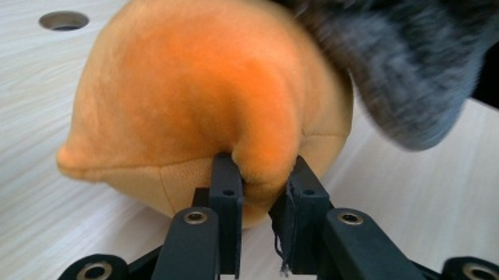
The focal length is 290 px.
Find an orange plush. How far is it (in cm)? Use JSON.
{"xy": [210, 81], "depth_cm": 10.0}
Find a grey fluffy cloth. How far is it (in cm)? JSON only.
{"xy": [412, 44], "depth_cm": 10.7}
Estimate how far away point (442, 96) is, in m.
0.108
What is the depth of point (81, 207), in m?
0.174
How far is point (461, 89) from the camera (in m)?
0.107
